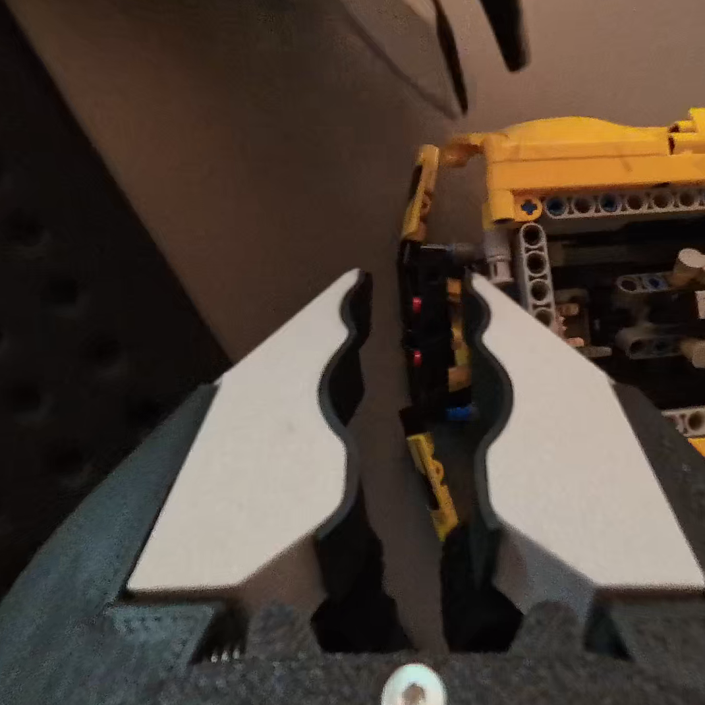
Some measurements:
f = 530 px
What's the distance from my viewpoint to the spot at pixel (476, 536)? Reply in plain English.
Answer:
The spot at pixel (476, 536) lies at roughly 7.5 centimetres from the camera.
How far does the camera sit from the spot at pixel (561, 559)? Reply in plain English.
Answer:
The camera is separated from the spot at pixel (561, 559) by 6.4 centimetres.
The spot at pixel (313, 274) or the spot at pixel (554, 265), farther from camera? Reply in plain English.
Answer:
Of the spot at pixel (313, 274) and the spot at pixel (554, 265), the camera is farther from the spot at pixel (313, 274).
For this image, determine the depth of the spot at pixel (672, 417). Reply in plain English.
Answer:
The spot at pixel (672, 417) lies at roughly 13.6 centimetres from the camera.
What distance separates the spot at pixel (348, 55) from the camera? Reply in plain English.
Answer:
From the viewpoint of this photo, the spot at pixel (348, 55) is 19.2 centimetres away.
Find the depth of the spot at pixel (415, 609). Reply in plain English.
Answer:
The spot at pixel (415, 609) has a depth from the camera of 17.6 centimetres.
Between the spot at pixel (415, 609) and the spot at pixel (561, 559), how far is it? Reply in plain English.
Answer:
The distance of the spot at pixel (561, 559) from the spot at pixel (415, 609) is about 12.7 centimetres.
How far do you reckon the spot at pixel (672, 417) is from the spot at pixel (476, 536)? Reply in plain English.
Answer:
Measured point to point, the spot at pixel (672, 417) and the spot at pixel (476, 536) are 9.4 centimetres apart.
